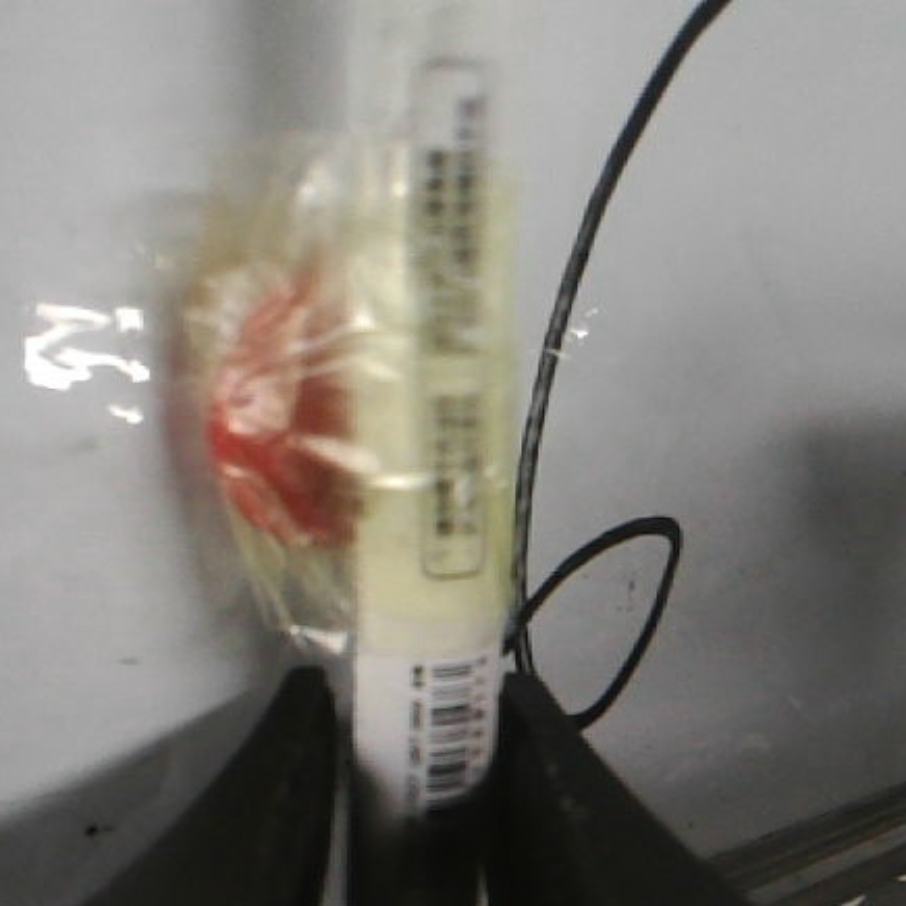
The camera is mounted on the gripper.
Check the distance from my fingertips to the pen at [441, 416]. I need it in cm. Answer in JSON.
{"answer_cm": 4.2}
